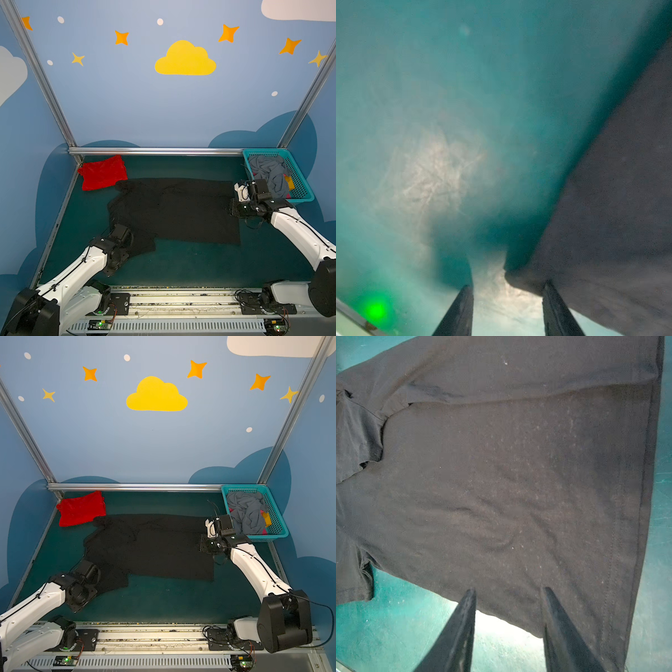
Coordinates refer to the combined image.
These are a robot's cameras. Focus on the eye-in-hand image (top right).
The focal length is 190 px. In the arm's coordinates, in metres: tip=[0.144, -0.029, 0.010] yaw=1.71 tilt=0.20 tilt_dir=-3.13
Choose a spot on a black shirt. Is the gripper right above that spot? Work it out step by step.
Black shirt: pixel (662, 189)
Going straight down, the gripper lands at: (506, 273)
Offset right in the image: about 0.066 m
Offset up in the image: about 0.047 m
Image right, in the arm's axes = (cos(yaw), sin(yaw)) = (cos(1.71), sin(1.71)) = (-0.139, 0.990)
Image up, in the arm's axes = (-sin(yaw), cos(yaw)) = (-0.990, -0.139)
Move = offset right * image right + offset up * image up = 0.066 * (-0.139, 0.990) + 0.047 * (-0.990, -0.139) = (-0.056, 0.059) m
New position = tip + move = (0.144, -0.029) + (-0.056, 0.059) = (0.088, 0.030) m
Length of the move = sqrt((-0.056)^2 + 0.059^2) = 0.081 m
Lined up (within 0.02 m)? 0.081 >= 0.02, so no
